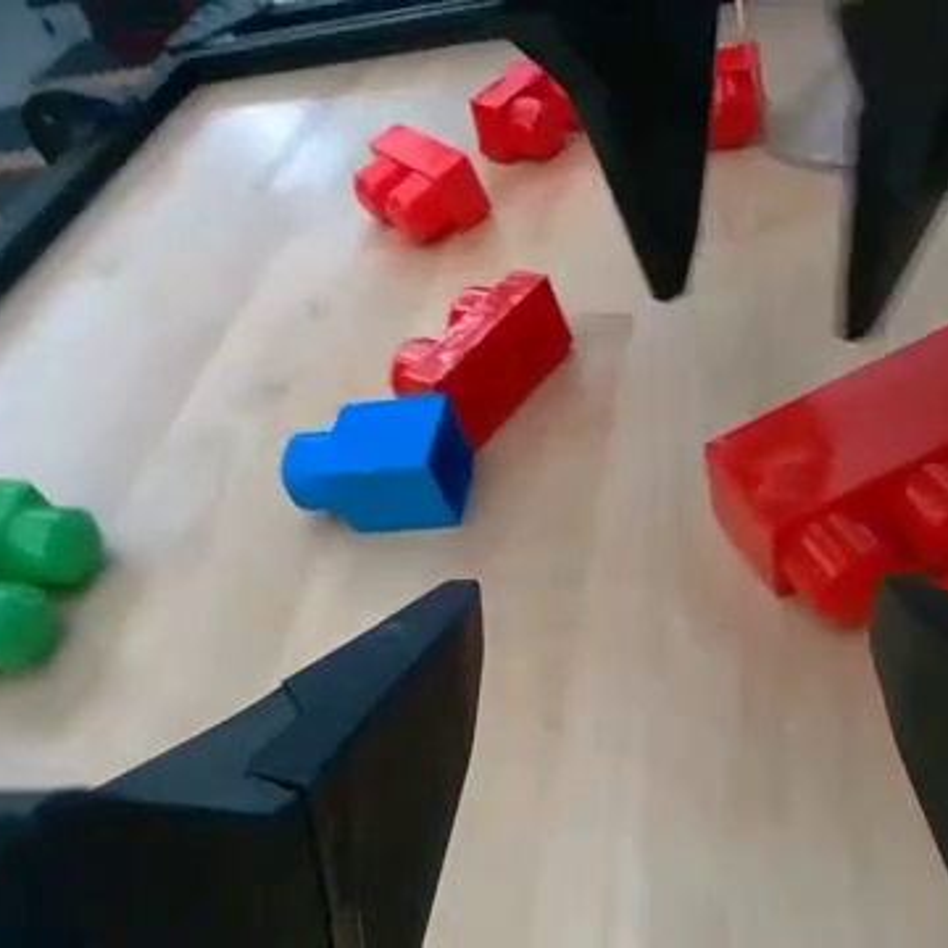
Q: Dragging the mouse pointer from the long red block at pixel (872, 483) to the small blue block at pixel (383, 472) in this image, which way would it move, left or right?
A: Left
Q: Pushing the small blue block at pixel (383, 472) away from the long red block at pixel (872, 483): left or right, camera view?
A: Left
